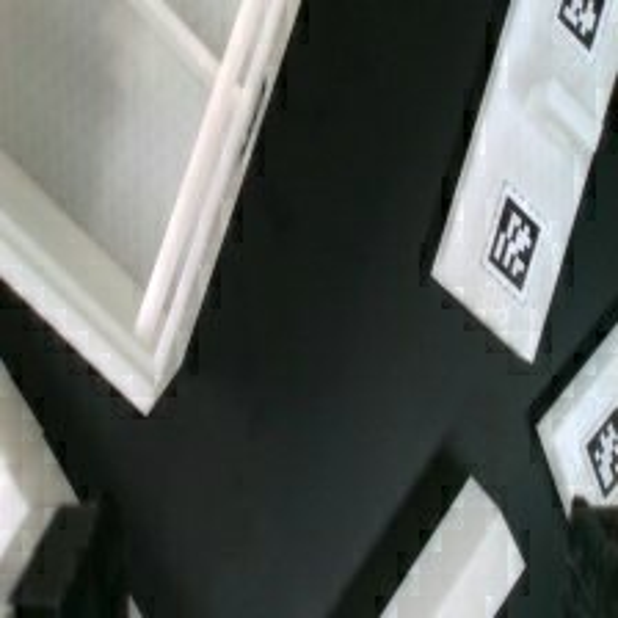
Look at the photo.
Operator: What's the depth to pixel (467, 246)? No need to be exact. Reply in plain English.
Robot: Pixel (467, 246) sits about 212 mm away.
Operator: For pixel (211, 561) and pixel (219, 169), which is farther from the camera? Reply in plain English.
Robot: Pixel (211, 561), it's more distant.
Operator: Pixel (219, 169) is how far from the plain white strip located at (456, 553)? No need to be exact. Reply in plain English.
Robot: I get 148 mm.
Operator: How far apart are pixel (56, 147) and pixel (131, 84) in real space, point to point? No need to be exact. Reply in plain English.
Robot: Estimated: 37 mm.
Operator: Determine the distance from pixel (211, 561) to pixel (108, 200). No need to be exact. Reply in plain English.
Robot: ~109 mm
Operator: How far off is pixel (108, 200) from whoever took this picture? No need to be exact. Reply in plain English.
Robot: 203 mm or so.
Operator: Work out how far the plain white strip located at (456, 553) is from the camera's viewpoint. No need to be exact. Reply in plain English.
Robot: Approximately 208 mm.
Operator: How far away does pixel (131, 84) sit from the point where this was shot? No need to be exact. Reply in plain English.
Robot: It's 201 mm away.
